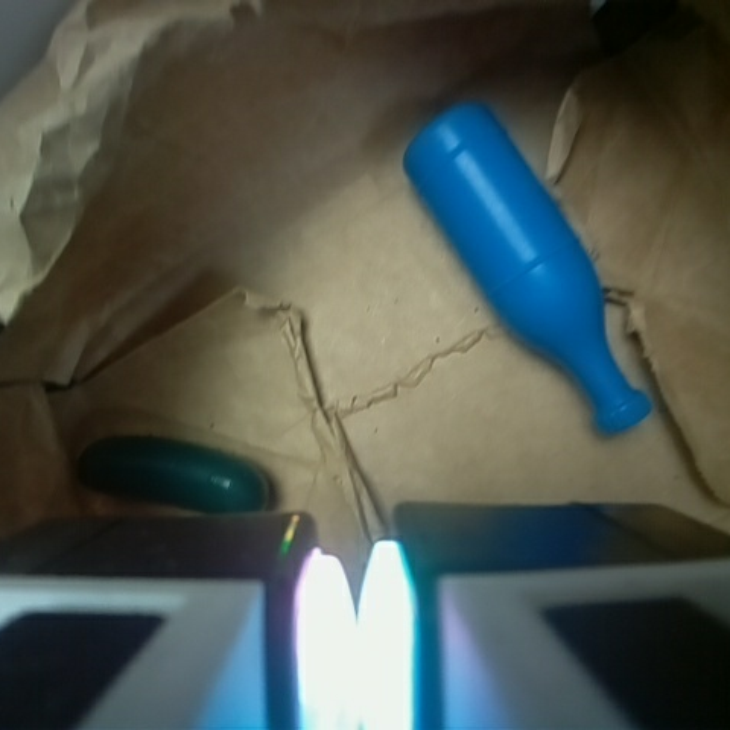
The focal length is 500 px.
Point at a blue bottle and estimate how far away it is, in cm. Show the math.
Pixel: (511, 236)
Opposite edges: (433, 121), (638, 423)
Span in pixels = √((638 − 433)² + (423 − 121)²) = 365 px
Physical span ≈ 11.1 cm
Depth = focal length × physical span ÷ span in pixels = 500 × 11.1 ÷ 365 = 15.2 cm
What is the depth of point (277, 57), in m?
0.140
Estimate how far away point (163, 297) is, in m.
0.188
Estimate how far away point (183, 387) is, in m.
0.188
